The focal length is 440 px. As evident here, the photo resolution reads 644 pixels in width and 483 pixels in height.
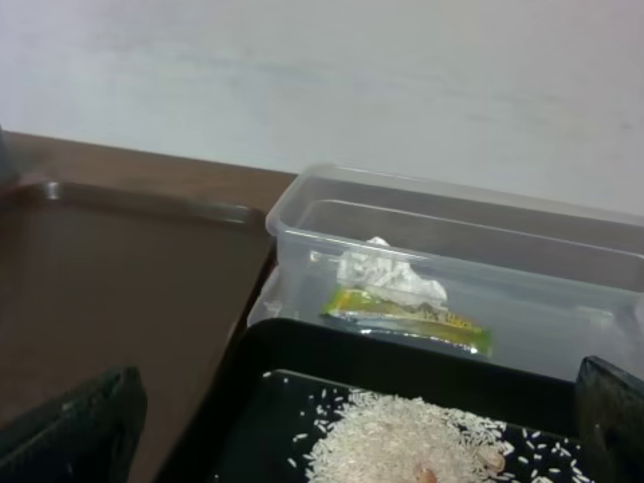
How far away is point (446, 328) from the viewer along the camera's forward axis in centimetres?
33.2

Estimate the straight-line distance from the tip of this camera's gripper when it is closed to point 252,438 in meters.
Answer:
0.199

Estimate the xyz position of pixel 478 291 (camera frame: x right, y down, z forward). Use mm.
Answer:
(134, 43, 364)

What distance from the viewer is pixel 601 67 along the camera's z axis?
47.8 centimetres

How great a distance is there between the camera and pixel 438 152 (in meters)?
0.565

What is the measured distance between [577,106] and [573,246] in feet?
0.792

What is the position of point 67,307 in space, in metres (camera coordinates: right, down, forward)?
(-0.202, 0.053, 0.359)

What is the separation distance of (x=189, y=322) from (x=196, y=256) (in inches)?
3.70

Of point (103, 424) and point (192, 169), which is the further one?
point (192, 169)

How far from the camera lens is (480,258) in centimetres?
37.9

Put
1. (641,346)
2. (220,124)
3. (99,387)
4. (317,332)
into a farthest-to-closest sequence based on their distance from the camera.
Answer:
(220,124) > (641,346) > (317,332) > (99,387)

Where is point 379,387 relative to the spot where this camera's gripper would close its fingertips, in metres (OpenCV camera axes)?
(0.034, 0.067, 0.206)

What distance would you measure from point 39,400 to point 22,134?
544mm

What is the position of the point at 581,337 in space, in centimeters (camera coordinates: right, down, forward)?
(22.7, 8.4, 36.4)

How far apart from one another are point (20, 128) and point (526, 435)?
770 mm

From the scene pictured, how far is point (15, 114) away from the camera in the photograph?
668 millimetres

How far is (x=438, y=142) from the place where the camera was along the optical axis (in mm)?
560

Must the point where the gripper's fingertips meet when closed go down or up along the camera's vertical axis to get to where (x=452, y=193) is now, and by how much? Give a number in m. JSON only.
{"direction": "up", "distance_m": 0.075}

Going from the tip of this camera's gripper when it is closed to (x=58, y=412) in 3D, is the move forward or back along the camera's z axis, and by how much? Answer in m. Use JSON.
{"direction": "back", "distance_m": 0.022}

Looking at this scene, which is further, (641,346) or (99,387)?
(641,346)

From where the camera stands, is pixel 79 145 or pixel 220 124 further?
pixel 79 145

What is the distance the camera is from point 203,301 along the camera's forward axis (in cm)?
37.7

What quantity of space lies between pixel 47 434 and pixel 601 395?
0.095 metres

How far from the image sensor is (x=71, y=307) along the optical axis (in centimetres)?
35.9

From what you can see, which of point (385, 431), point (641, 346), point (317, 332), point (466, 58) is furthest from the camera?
point (466, 58)

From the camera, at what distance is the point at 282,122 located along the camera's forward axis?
0.590 metres

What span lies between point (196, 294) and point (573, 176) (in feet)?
1.582
